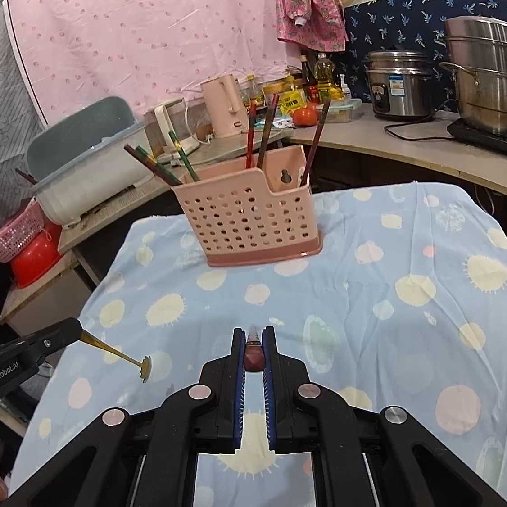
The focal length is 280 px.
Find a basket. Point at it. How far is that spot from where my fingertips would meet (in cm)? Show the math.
Where the fingertips would meet: at (257, 346), depth ~ 12.9 cm
Basket: at (248, 217), depth ~ 37.4 cm
Ahead = object depth - fingertip depth = 37.4 - 12.9 = 24.5 cm
Right of the fingertips ~ -0.9 cm
Down from the fingertips ~ -10.7 cm
Distance = sqrt(ahead**2 + right**2 + down**2) = sqrt(24.5**2 + (-0.9)**2 + (-10.7)**2) = 26.7 cm
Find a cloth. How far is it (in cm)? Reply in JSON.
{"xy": [416, 308], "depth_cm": 26.9}
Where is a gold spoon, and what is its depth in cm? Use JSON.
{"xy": [86, 337], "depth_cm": 18.6}
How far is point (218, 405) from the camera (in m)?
0.074
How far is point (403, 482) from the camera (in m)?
0.041
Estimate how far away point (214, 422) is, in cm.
6.8
